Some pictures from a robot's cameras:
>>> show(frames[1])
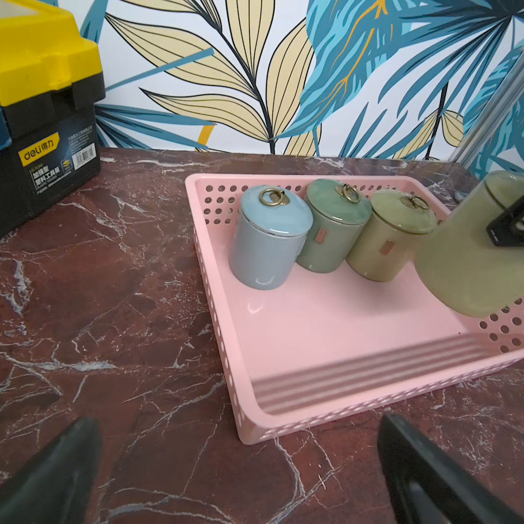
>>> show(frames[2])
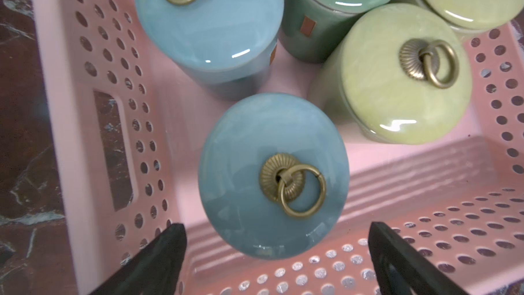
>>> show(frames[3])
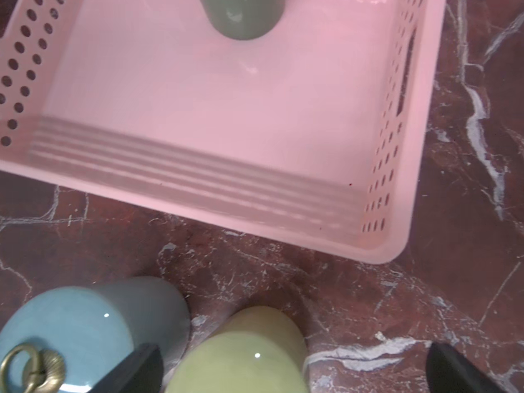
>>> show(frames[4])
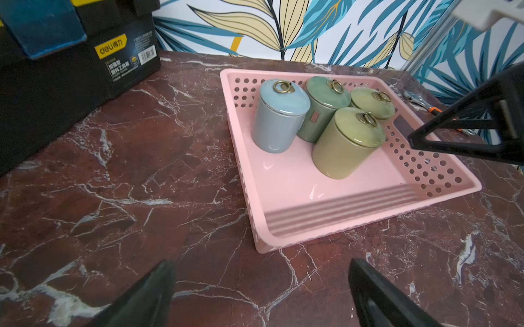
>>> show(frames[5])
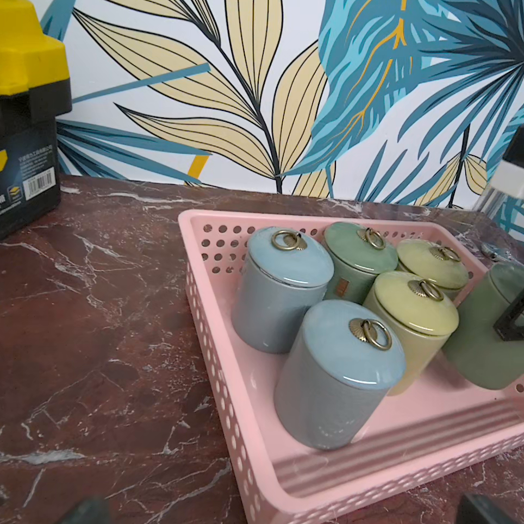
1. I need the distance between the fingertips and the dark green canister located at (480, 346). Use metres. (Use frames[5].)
about 0.29 metres
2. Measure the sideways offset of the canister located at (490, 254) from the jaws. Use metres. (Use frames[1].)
right by 0.18 metres
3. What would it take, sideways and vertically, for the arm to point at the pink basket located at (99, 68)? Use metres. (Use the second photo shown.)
left by 0.11 metres, up by 0.06 metres
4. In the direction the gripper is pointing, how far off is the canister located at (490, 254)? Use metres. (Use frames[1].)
about 0.13 metres
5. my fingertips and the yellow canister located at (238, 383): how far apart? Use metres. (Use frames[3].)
about 0.07 metres
